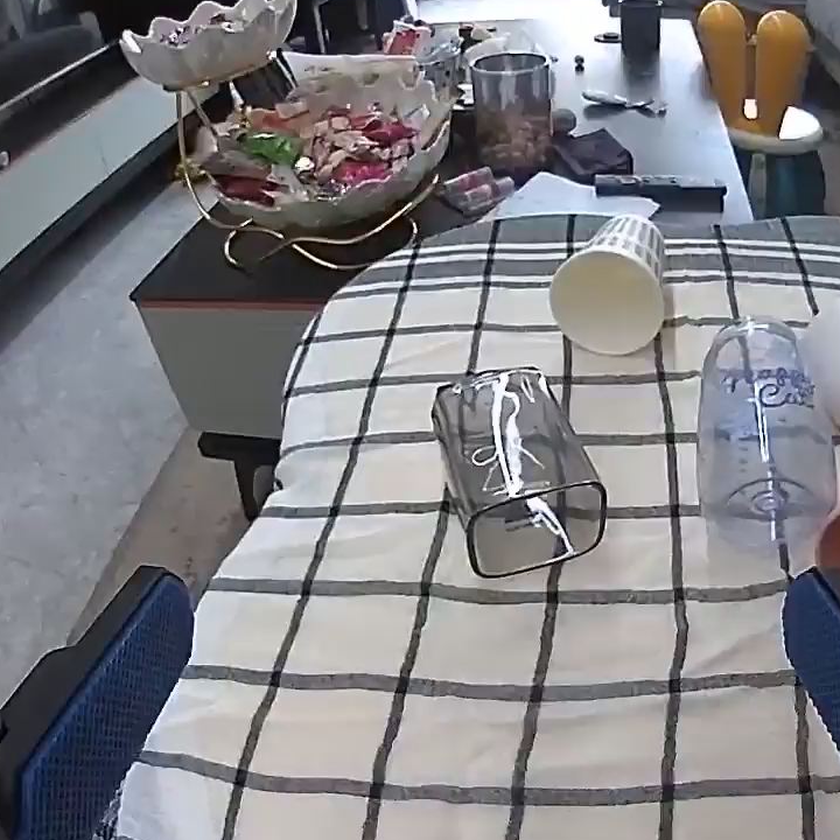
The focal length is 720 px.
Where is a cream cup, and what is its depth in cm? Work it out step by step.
Pixel: (608, 285)
Endpoints: (549, 288), (661, 284)
Span in pixels = √((661 - 549)² + (288 - 284)²) = 112 px
Actual span ≈ 7.2 cm
Depth = focal length · actual span / span in pixels = 720 · 7.2 / 112 = 46.3 cm
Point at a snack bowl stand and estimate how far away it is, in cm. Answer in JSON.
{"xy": [323, 151], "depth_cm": 77.4}
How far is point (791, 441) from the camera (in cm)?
31.9
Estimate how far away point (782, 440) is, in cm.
32.0
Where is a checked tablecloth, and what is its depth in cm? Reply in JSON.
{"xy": [498, 746], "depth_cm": 27.8}
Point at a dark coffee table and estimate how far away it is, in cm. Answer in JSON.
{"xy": [658, 135], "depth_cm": 99.2}
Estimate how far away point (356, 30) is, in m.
3.035
